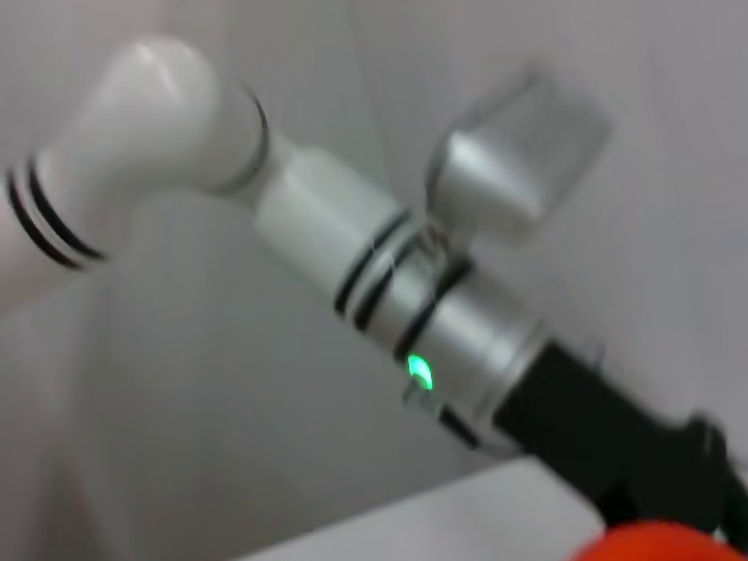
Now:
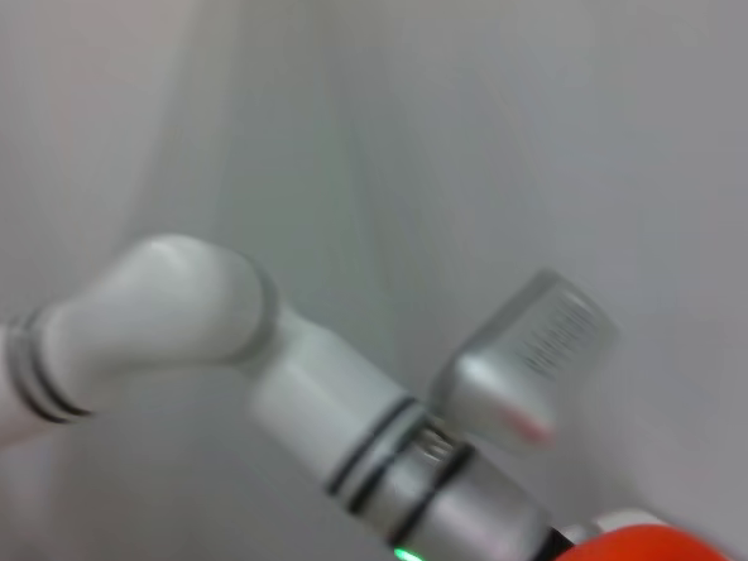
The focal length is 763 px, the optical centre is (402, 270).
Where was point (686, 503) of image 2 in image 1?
[692, 403]
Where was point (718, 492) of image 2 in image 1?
[724, 391]
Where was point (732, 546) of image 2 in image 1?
[736, 444]
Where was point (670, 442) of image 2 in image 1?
[678, 344]
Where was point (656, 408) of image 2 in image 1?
[665, 310]
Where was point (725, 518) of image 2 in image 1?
[731, 417]
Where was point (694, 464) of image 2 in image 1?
[701, 365]
